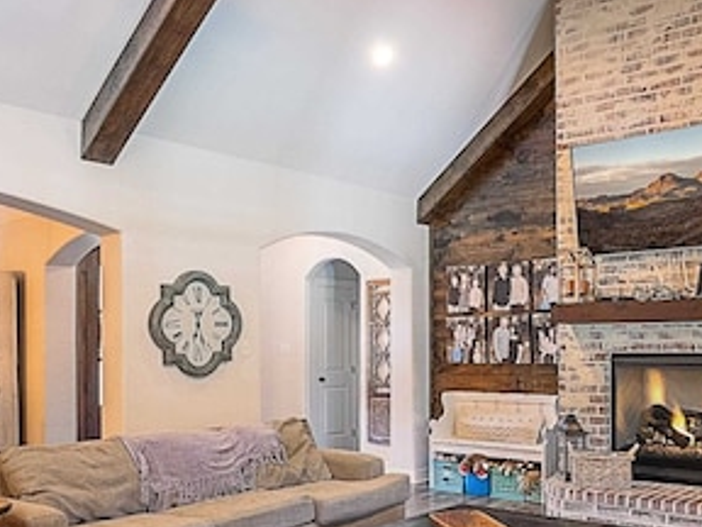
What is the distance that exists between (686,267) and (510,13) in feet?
7.75

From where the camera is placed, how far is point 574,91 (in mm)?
6184

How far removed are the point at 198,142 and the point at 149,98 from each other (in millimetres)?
811

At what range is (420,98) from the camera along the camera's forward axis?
262 inches

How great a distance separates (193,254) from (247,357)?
86 cm

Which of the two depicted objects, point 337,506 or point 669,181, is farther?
point 669,181

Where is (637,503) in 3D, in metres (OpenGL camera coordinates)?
(1.88, -1.57, -5.04)

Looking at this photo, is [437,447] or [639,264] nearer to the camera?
[639,264]

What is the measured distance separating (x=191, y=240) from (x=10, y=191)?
47.9 inches

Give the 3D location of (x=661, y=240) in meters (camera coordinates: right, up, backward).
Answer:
(2.20, 0.17, -5.59)

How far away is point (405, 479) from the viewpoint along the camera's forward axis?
5.07 meters

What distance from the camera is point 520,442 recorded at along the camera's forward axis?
6.61 meters

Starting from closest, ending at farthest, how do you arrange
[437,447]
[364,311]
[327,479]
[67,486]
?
[67,486] → [327,479] → [437,447] → [364,311]

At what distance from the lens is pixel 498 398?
7.00 metres

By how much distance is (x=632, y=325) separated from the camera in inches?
227

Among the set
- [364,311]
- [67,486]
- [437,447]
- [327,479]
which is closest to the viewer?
[67,486]

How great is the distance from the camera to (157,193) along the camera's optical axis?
18.7 ft

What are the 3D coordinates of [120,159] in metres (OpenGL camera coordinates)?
(-1.44, 0.64, -5.55)

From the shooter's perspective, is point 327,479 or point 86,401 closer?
point 327,479

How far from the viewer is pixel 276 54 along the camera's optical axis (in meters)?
5.65

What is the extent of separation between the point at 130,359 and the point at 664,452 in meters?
3.71

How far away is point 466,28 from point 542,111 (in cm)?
132

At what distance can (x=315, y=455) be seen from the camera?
17.3 feet
